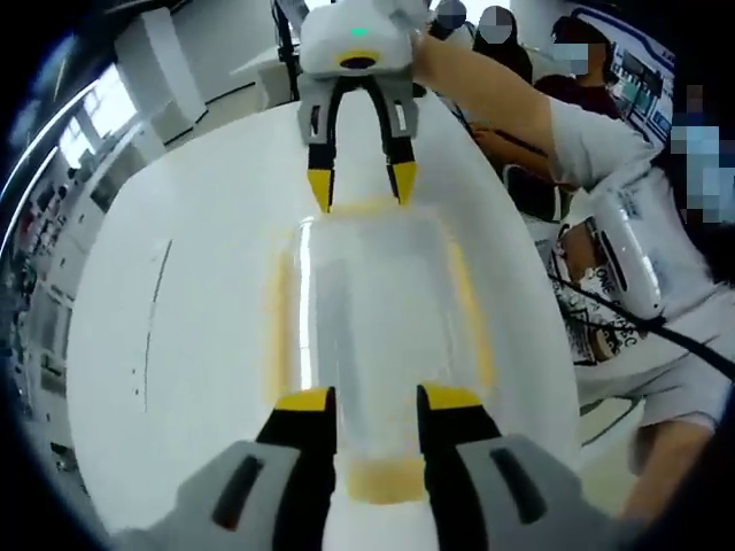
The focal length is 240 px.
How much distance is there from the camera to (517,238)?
0.899ft

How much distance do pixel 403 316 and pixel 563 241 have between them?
272mm

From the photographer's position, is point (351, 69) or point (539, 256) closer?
point (351, 69)

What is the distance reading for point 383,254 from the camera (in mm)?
275

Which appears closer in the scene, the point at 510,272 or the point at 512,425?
the point at 512,425

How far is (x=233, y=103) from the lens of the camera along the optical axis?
2.801m

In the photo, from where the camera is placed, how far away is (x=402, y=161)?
188 millimetres

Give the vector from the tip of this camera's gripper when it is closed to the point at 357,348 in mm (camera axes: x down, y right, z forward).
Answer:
(21, -13, 104)

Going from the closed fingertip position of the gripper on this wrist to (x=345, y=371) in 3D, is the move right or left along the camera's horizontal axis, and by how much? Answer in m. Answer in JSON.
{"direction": "left", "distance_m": 0.025}

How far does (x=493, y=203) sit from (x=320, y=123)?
25.2 centimetres

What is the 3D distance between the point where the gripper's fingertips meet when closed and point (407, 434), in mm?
119

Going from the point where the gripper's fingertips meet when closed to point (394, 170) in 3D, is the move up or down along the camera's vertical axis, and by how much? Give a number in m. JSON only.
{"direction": "up", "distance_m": 0.139}

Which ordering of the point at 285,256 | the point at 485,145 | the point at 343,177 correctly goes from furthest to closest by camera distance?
1. the point at 485,145
2. the point at 343,177
3. the point at 285,256

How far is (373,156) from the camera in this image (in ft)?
1.184

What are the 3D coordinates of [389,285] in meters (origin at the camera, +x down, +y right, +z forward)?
(0.011, 0.017, 0.257)

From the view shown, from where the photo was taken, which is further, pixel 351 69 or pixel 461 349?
pixel 461 349

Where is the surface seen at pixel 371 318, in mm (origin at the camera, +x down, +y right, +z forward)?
(44, -2, 241)

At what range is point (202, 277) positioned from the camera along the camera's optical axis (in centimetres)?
28.1

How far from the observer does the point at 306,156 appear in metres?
0.379

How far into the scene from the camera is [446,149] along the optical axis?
0.363 metres

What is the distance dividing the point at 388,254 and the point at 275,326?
0.150 m

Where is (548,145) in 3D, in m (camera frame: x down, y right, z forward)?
(-0.172, 0.231, 0.224)

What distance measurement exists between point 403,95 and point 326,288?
206 millimetres

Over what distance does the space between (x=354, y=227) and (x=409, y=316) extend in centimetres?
12.9

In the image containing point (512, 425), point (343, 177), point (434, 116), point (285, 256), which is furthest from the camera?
point (434, 116)

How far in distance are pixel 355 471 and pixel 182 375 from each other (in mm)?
240

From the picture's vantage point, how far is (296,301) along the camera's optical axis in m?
0.255
